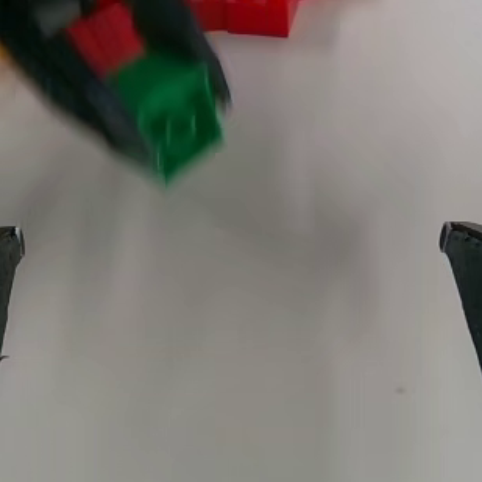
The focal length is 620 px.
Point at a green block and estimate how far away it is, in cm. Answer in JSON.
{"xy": [164, 92], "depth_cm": 19.3}
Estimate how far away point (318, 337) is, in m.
0.198
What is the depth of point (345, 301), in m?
0.205
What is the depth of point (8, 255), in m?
0.097
